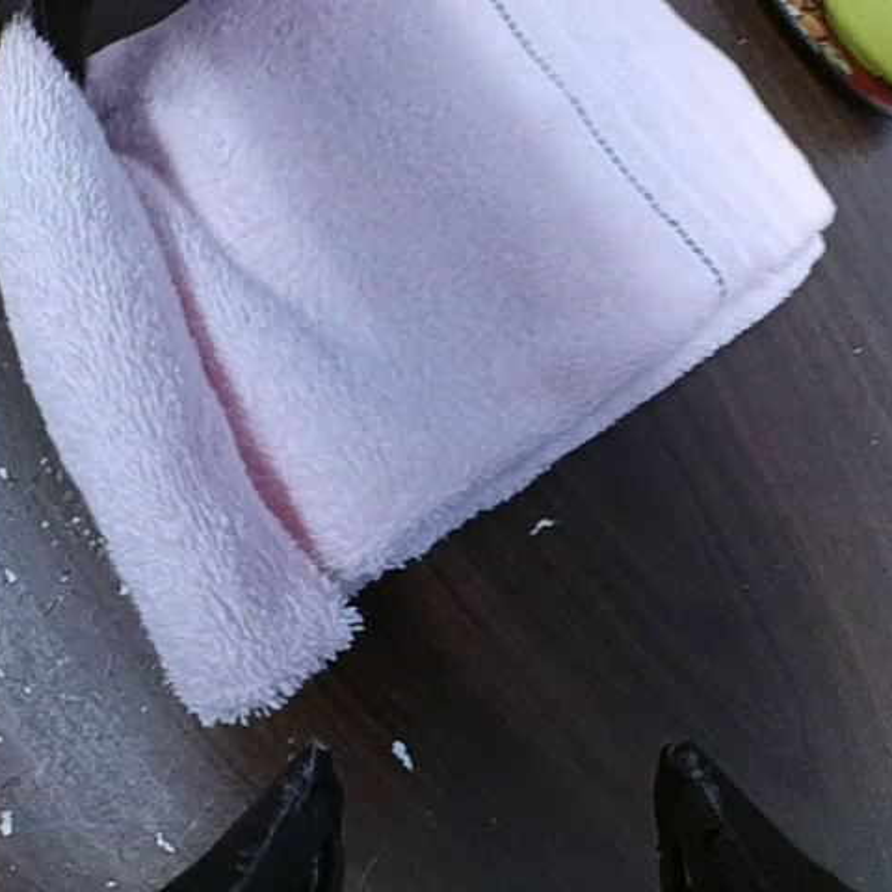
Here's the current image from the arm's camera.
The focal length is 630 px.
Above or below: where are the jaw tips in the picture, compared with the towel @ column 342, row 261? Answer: Below
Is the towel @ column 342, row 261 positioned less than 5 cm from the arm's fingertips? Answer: No
